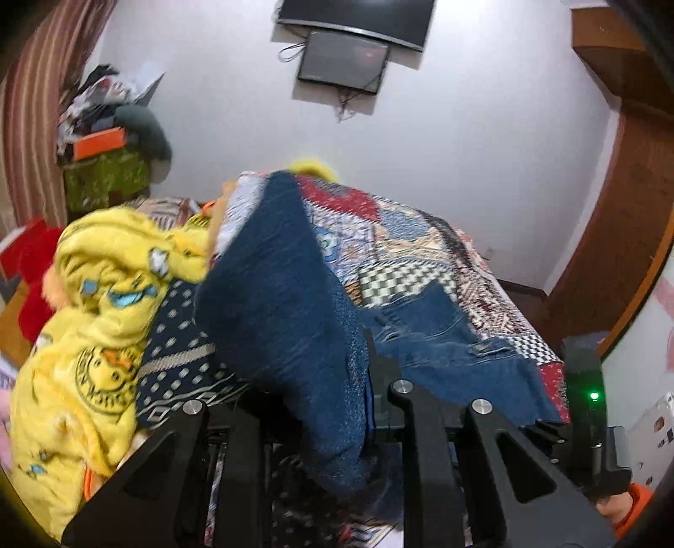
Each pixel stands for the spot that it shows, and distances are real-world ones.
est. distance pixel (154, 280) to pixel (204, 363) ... 13.8 cm
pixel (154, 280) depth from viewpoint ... 29.1 cm
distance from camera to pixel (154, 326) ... 26.8 cm
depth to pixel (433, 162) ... 125.8 cm
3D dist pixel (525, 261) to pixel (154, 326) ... 218.9 cm
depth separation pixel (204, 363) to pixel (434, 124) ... 87.4 cm
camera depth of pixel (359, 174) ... 130.3 cm
